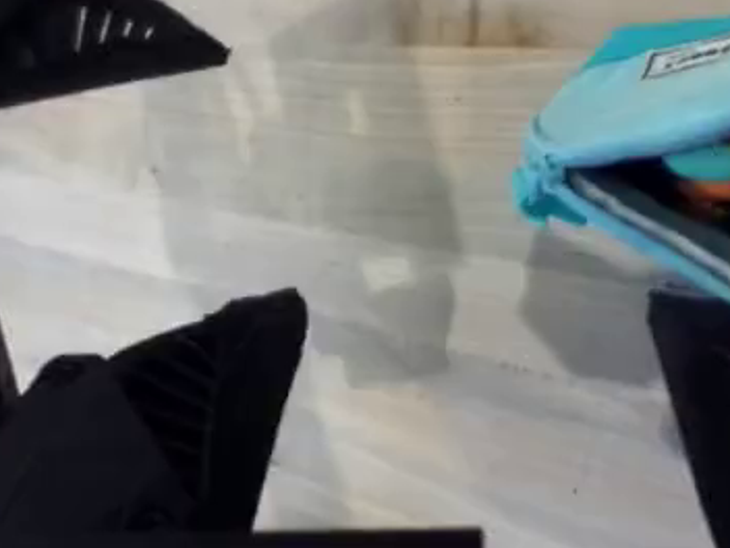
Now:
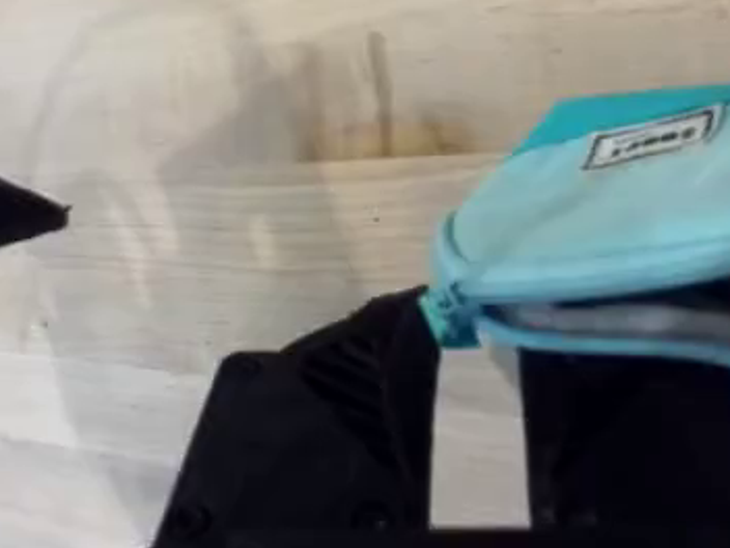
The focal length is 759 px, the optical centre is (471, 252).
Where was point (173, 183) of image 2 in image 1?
[282, 56]
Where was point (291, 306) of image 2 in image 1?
[375, 167]
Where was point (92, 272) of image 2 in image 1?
[201, 128]
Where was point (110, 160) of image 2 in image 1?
[227, 31]
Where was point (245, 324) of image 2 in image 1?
[334, 182]
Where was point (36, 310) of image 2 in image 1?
[147, 157]
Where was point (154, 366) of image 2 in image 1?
[249, 211]
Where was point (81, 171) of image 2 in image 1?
hidden
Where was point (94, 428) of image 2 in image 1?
[190, 262]
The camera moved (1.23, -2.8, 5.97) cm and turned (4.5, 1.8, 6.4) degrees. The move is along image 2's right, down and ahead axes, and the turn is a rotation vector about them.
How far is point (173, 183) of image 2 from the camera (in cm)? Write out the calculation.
Same point in image 1: (282, 56)
Lens distortion: small
Corrected for the turn = (282, 56) rotated by (-4.5, -1.8, -6.4) degrees = (242, 140)
Parallax in x = 242 - 173 = 69 px
Pixels from centre = 242 - 471 = -229 px
Depth = (focal length * move right - pixels from centre * move ahead) / parallax = (759 * 1.23 - (-229) * 5.97) / 69 = (933.57 - (-1367.13)) / 69 = 2300.7 / 69 = 33.3 cm
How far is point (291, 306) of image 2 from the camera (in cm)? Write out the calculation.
Same point in image 1: (375, 167)
Lens distortion: small
Corrected for the turn = (375, 167) rotated by (-4.5, -1.8, -6.4) degrees = (346, 239)
Parallax in y = 239 - 306 = -67 px
Pixels from centre = 239 - 252 = -13 px
Depth = (focal length * move down - pixels from centre * move ahead) / parallax = (759 * (-2.8) - (-13) * 5.97) / (-67) = (-2125.2 - (-77.61)) / (-67) = -2047.59 / (-67) = 30.6 cm
